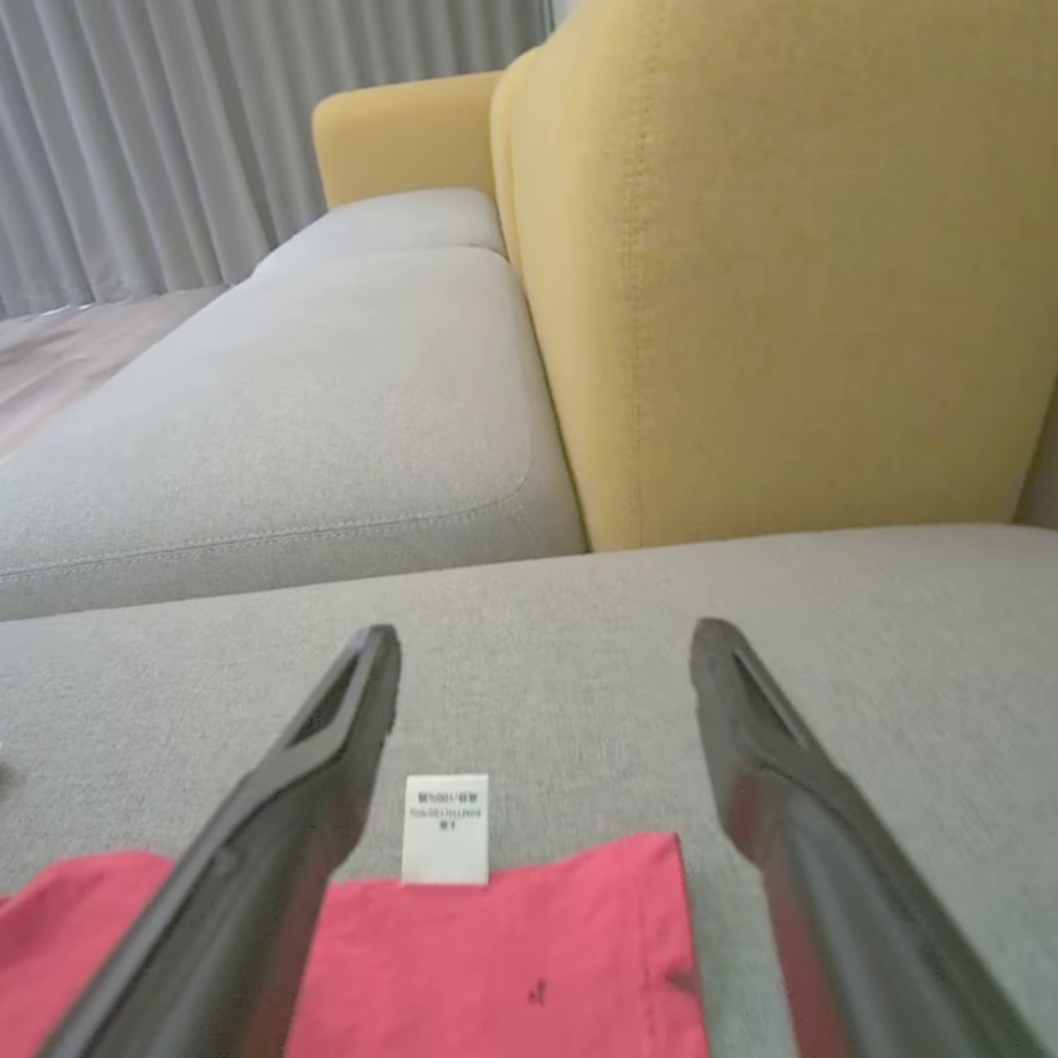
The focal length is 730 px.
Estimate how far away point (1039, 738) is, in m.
0.259
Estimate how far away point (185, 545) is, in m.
0.545
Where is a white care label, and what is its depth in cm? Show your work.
Location: (447, 829)
Edges: (445, 775), (445, 883)
Span in pixels = 883 - 775 = 108 px
Real span ~ 3.2 cm
Depth = focal length * real span / span in pixels = 730 * 3.2 / 108 = 21.6 cm
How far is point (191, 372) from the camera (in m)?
0.796
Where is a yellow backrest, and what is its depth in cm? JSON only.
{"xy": [800, 265], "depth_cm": 40.7}
